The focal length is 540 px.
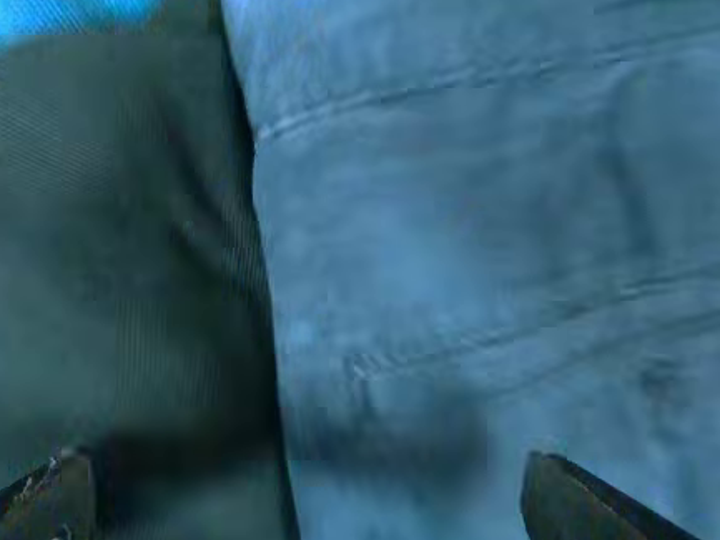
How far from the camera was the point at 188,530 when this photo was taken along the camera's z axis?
11.0 cm

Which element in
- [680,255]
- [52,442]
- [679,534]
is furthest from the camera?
[680,255]

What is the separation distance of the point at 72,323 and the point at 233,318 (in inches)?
1.28

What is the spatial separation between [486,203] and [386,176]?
0.072 feet

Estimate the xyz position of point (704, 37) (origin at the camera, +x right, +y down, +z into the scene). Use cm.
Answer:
(8.8, -6.0, 14.4)

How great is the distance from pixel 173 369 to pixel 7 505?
0.045 m

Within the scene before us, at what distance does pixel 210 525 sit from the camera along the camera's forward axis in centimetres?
11.2

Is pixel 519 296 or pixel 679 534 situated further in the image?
pixel 519 296

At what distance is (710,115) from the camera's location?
14.3cm

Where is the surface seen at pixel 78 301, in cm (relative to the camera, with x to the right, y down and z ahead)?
(-5.5, 0.6, 10.2)

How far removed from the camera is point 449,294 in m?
0.112

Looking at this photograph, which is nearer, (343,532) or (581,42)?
(343,532)

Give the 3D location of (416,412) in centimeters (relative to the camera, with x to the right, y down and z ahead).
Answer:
(1.1, 2.9, 11.1)

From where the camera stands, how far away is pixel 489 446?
0.115m

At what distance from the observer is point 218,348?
0.115 metres

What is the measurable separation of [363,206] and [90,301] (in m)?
0.058

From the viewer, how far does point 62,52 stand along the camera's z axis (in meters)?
0.104

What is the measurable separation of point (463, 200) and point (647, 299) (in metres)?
0.051

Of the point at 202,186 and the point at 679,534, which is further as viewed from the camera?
the point at 202,186

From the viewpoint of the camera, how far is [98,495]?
10.3 cm

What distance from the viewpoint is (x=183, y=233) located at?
0.371 ft

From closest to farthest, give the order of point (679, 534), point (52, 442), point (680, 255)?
point (679, 534), point (52, 442), point (680, 255)
